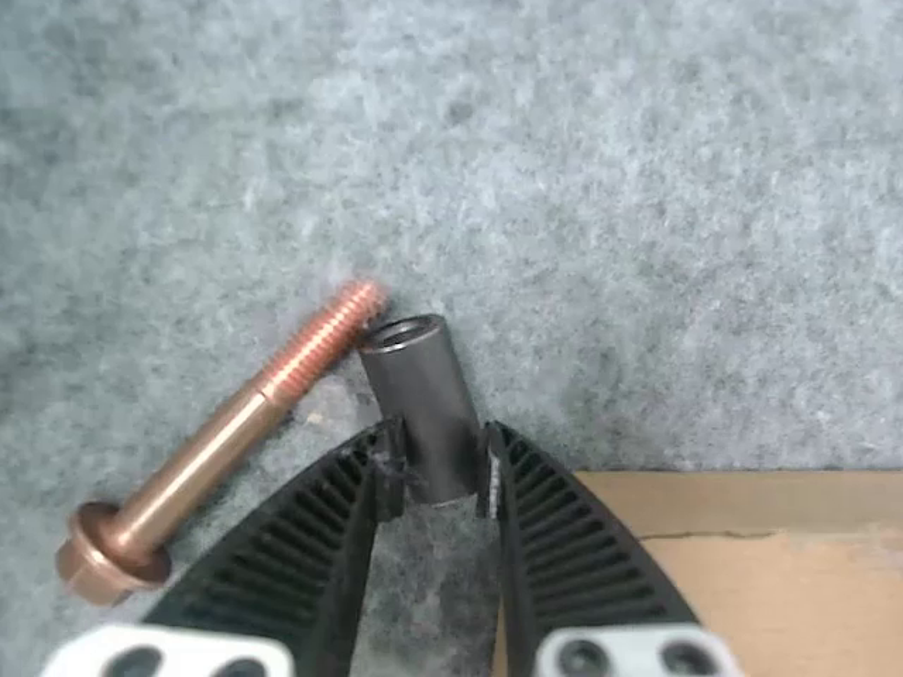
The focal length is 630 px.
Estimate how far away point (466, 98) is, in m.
0.14
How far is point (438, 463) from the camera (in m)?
0.12
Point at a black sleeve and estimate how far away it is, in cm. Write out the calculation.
Position in the image: (421, 404)
Opposite edges: (396, 321), (458, 498)
Size in the image = √((458 - 396)² + (498 - 321)²) = 188 px
Real size ≈ 3.7 cm
Depth = focal length · real size / size in the image = 630 · 3.7 / 188 = 12.4 cm
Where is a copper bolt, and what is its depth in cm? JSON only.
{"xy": [227, 443], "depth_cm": 12.0}
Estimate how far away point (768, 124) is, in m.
0.16
